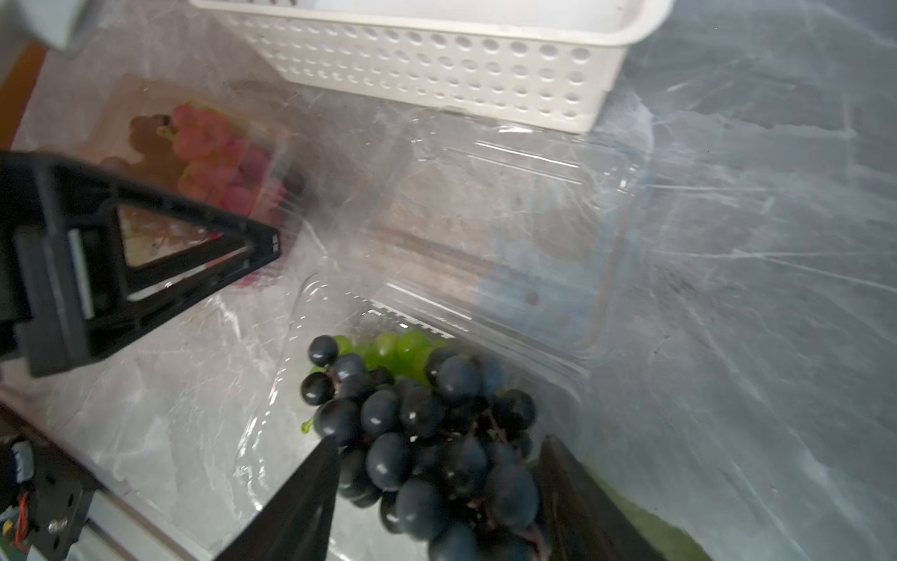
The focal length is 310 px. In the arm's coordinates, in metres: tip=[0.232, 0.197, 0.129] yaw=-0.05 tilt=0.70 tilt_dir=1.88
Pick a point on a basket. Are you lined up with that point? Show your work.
Basket: pixel (437, 64)
Going straight down, the gripper lands at: (492, 391)
Gap right in the image ≈ -0.021 m
Gap up in the image ≈ 0.186 m
Image right, in the arm's axes = (cos(yaw), sin(yaw)) = (cos(-0.05), sin(-0.05)) = (0.999, -0.050)
Image up, in the arm's axes = (-sin(yaw), cos(yaw)) = (0.050, 0.999)
Move = gap right × image right + gap up × image up = -0.021 × (0.999, -0.050) + 0.186 × (0.050, 0.999) = (-0.012, 0.187) m
Goal = tip + move = (0.232, 0.197) + (-0.012, 0.187) = (0.220, 0.384) m
Length of the move = √((-0.012)² + 0.187²) = 0.187 m
Lined up (within 0.02 m)? 0.187 ≥ 0.02, so no
